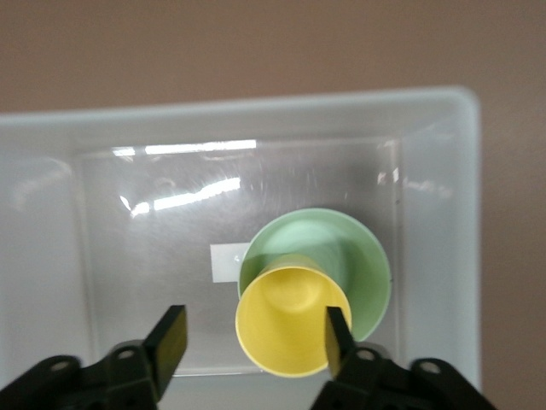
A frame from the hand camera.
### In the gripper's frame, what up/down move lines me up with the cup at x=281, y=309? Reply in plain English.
Move the gripper 40mm down.

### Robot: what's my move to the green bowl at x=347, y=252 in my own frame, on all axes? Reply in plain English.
About 74mm right, 12mm up and 133mm forward.

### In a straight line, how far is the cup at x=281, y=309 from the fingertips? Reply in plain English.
Around 138mm, I'd say.

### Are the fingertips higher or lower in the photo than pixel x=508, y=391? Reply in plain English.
In the photo, the fingertips appear higher than pixel x=508, y=391.

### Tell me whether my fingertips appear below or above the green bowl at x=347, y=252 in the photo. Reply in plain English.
The fingertips appear below the green bowl at x=347, y=252 in the photo.

